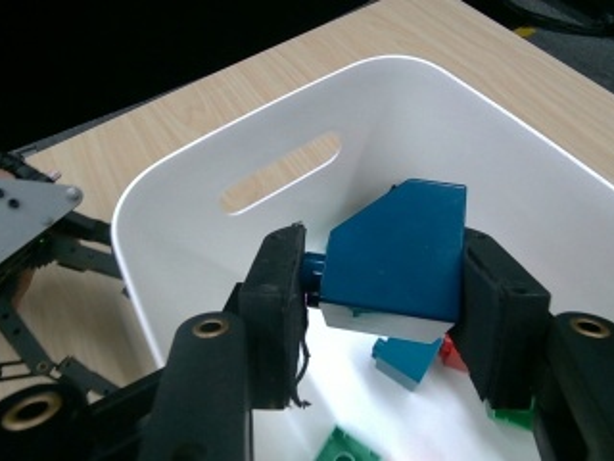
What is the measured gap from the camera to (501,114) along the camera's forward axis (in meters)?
0.19

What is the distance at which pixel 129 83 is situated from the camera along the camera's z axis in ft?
2.42

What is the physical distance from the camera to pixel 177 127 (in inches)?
17.05

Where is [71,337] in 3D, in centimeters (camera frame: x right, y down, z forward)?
(-17.4, 7.9, 32.2)

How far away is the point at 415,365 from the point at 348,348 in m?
0.06

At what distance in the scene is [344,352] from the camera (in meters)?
0.28

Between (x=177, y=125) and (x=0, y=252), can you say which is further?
(x=177, y=125)

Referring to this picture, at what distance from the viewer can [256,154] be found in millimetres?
228

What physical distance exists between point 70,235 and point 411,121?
8.66 inches

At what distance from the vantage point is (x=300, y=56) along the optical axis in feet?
1.55

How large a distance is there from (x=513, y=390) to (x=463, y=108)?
173 mm

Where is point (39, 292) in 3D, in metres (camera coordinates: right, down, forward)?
(-0.212, 0.050, 0.346)

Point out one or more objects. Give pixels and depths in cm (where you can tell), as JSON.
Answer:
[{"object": "smaller teal block", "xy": [405, 358], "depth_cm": 24.6}, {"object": "slot handle", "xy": [284, 173]}]

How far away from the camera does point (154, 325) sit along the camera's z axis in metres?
0.16

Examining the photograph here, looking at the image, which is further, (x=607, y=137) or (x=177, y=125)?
(x=177, y=125)

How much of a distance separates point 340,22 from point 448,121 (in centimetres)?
33.6

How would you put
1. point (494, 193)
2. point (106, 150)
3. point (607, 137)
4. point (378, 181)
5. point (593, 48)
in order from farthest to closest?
point (593, 48) > point (106, 150) > point (607, 137) > point (378, 181) > point (494, 193)

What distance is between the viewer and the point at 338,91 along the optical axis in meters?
0.23
